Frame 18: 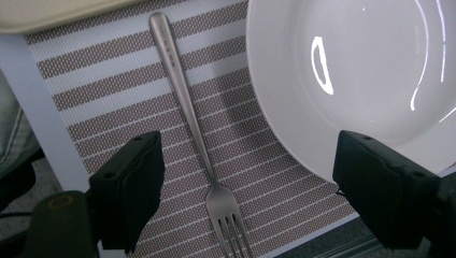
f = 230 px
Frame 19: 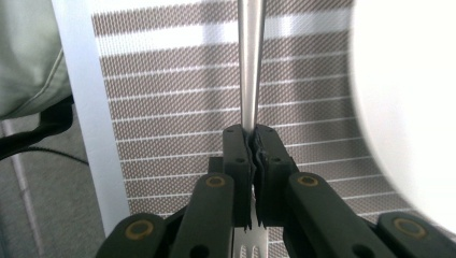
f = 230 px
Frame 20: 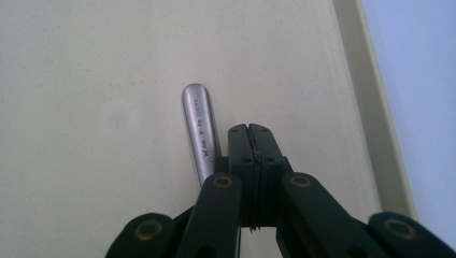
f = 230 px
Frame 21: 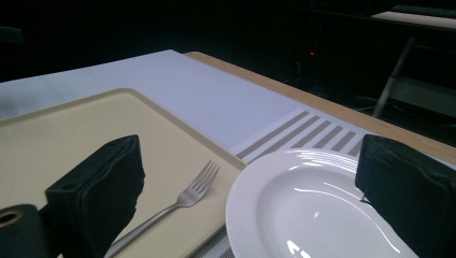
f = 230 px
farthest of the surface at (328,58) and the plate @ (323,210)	The surface at (328,58)
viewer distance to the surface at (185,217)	25.2 cm
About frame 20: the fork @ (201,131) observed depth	12.3 cm
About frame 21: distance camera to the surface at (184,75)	59.7 cm
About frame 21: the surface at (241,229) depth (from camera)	21.1 cm
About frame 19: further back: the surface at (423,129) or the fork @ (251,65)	The surface at (423,129)
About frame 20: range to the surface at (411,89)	13.4 cm
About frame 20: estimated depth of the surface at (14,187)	11.5 cm
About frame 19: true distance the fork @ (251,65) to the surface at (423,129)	10.3 cm
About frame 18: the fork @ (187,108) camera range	17.0 cm
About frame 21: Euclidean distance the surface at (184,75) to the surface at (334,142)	39.2 cm
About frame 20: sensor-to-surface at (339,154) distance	12.3 cm
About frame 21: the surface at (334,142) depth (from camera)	37.8 cm
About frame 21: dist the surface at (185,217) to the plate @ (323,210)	15.3 cm
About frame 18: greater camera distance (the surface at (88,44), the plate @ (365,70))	The plate @ (365,70)
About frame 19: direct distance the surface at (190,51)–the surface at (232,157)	8.1 cm
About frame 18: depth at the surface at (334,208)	20.8 cm
